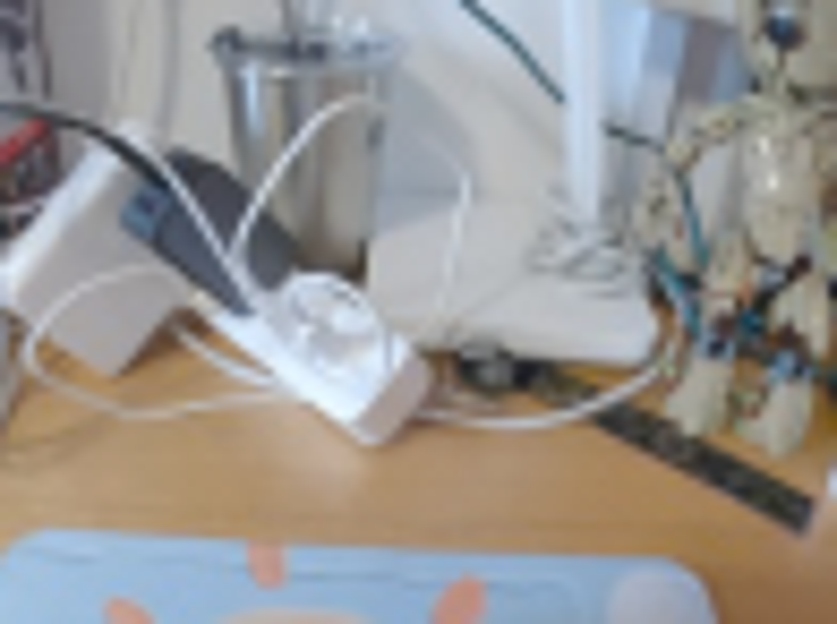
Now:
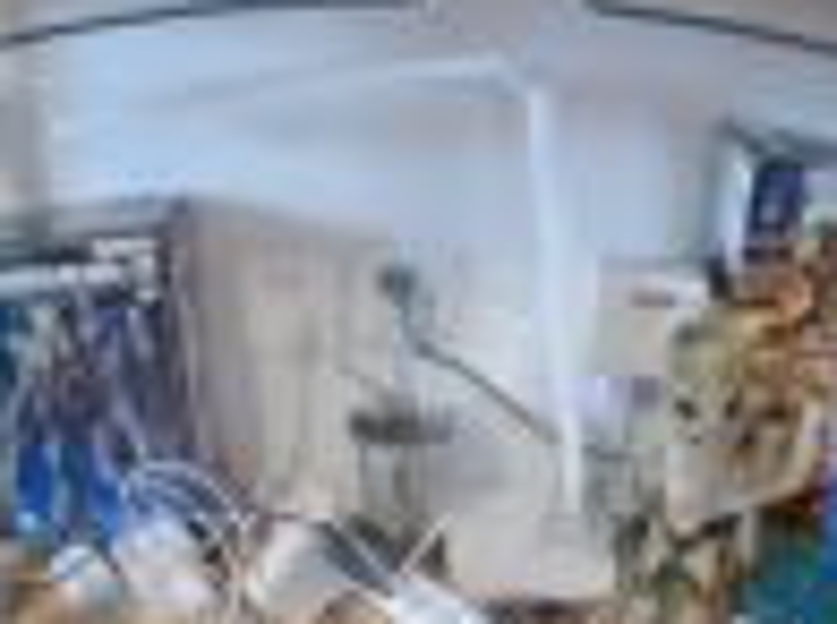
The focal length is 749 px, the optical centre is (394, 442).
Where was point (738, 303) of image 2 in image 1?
out of view
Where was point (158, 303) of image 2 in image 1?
out of view
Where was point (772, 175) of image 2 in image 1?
out of view
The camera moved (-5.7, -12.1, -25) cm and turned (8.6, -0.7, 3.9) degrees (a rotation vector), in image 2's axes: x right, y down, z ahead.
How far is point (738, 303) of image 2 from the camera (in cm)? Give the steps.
In image 1: out of view, so can't triangulate
Estimated depth ≈ 51.9 cm
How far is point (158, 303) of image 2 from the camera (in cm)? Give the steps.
In image 1: out of view, so can't triangulate
Estimated depth ≈ 50.7 cm
